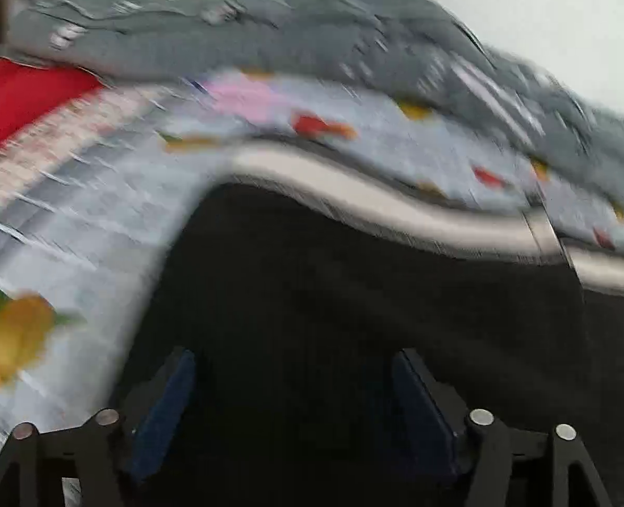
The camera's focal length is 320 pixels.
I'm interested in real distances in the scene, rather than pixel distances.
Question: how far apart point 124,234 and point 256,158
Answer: 102mm

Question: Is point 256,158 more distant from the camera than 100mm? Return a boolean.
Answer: true

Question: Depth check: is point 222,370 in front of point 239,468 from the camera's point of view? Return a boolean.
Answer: false

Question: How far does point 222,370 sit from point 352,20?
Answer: 549mm

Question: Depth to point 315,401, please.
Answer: 118mm

